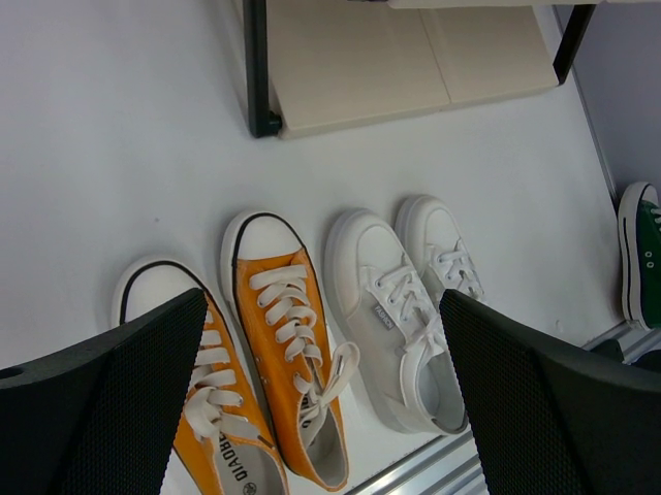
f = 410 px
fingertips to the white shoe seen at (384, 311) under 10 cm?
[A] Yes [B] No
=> B
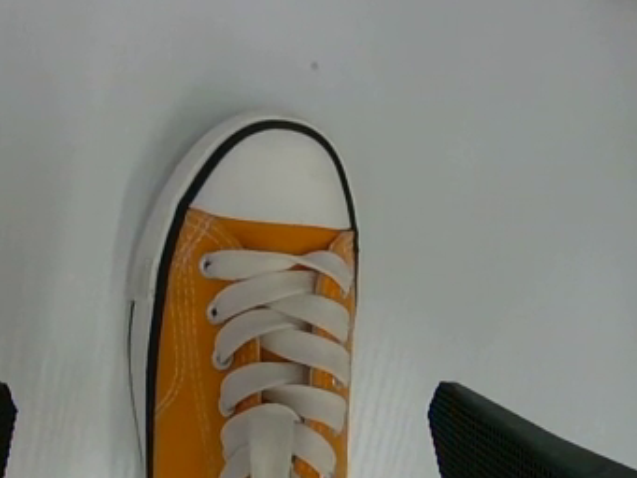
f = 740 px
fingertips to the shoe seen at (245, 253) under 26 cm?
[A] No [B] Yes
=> B
